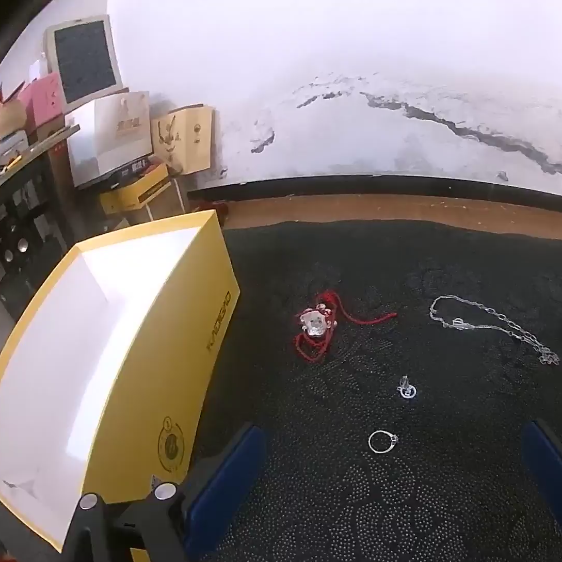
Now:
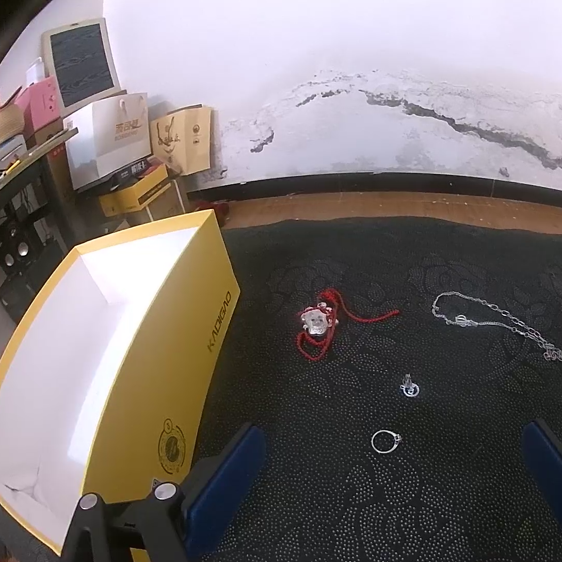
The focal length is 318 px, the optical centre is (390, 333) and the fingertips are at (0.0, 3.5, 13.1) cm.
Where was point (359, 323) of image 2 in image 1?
[357, 325]
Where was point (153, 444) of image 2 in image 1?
[153, 441]
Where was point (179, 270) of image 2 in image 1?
[181, 270]
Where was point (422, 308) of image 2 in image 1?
[419, 311]
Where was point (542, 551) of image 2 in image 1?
[535, 550]
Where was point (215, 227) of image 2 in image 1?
[217, 228]
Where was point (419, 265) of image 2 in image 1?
[416, 269]
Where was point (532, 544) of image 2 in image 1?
[526, 543]
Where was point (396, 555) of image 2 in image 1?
[391, 553]
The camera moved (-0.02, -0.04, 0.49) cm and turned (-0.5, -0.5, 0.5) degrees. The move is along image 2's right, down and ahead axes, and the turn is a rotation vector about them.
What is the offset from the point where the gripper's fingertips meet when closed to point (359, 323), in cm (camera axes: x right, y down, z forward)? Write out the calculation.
Same point in image 1: (357, 325)
Lens distortion: small
Corrected for the turn = (357, 325) rotated by (0.5, 0.5, -0.5) degrees = (360, 323)
Shift in x = 360 - 359 = 1 px, too small to triangulate
Depth by eye: about 30.7 cm
Right of the camera = (x - centre x) * depth / focal length = (359 - 390) * 30.7 / 318 = -3.0 cm
Down from the camera = (y - centre y) * depth / focal length = (323 - 333) * 30.7 / 318 = -1.0 cm
From the fingertips = (right, down, depth) - fingertips = (-3.0, -1.0, 30.7) - (0.0, 3.5, 13.1) = (-3.0, -4.5, 17.6) cm
If I closed now, would that point be between the fingertips? no
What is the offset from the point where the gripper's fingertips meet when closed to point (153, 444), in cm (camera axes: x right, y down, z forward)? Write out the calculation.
Same point in image 1: (153, 441)
Lens distortion: too large to triangulate
Depth by eye: about 15.4 cm
Right of the camera: about -15.4 cm
Down from the camera: about 7.2 cm
From the fingertips = (right, down, depth) - fingertips = (-15.4, 7.2, 15.4) - (0.0, 3.5, 13.1) = (-15.4, 3.7, 2.3) cm
If I closed now, would that point be between the fingertips? no
